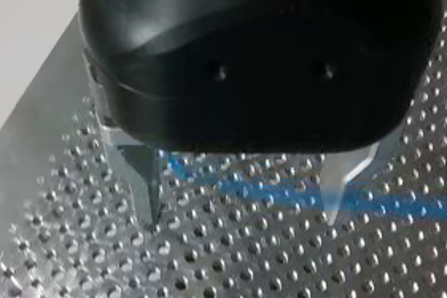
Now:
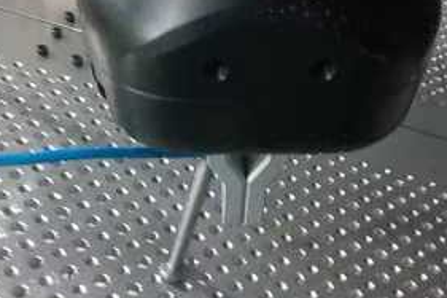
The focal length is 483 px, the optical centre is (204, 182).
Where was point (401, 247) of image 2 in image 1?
out of view
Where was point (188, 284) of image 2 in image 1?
out of view
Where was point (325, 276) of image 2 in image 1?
out of view
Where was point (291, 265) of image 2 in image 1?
out of view
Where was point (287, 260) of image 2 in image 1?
out of view
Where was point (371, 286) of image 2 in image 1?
out of view
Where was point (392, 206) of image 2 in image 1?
out of view
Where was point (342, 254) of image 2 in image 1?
out of view
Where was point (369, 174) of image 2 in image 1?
out of view
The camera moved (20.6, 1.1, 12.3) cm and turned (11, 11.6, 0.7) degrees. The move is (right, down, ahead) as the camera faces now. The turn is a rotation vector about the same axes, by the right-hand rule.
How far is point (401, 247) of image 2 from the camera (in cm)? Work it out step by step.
Match in image 1: out of view, so can't triangulate
Estimated depth ≈ 35.6 cm
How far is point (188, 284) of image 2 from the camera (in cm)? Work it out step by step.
Match in image 1: out of view, so can't triangulate
Estimated depth ≈ 30.0 cm
